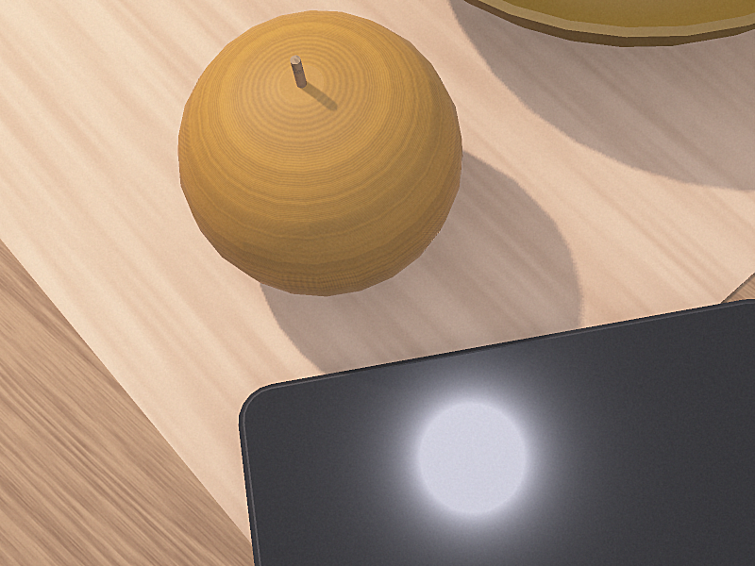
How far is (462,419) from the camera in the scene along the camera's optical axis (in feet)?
1.056

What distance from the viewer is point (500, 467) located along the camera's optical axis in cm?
31.6

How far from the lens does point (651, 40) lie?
0.322 metres

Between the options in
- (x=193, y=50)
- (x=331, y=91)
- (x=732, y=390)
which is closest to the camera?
(x=331, y=91)

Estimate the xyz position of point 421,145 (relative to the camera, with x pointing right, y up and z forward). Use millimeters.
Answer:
(11, 33, 300)

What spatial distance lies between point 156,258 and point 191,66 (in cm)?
6.6

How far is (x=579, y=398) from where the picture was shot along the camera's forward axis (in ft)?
1.054

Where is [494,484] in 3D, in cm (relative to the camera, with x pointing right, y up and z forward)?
(3.0, -5.1, 31.4)

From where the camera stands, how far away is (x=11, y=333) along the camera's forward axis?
0.354 m

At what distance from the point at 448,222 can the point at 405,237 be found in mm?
49

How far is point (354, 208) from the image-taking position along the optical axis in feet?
0.967

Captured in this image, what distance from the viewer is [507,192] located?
1.169 ft

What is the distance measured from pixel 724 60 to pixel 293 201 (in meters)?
0.151

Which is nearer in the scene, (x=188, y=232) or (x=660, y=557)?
(x=660, y=557)

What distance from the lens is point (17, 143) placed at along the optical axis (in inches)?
14.89

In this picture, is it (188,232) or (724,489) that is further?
(188,232)

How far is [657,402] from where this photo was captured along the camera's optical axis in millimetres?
319

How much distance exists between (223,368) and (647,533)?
0.122 metres

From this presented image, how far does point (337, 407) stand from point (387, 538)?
0.037 metres

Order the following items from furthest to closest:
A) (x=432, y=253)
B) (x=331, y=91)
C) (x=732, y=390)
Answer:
(x=432, y=253) → (x=732, y=390) → (x=331, y=91)

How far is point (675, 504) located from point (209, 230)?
0.136 meters

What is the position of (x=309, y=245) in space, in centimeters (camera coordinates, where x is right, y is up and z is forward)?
(-1.7, 0.9, 29.9)
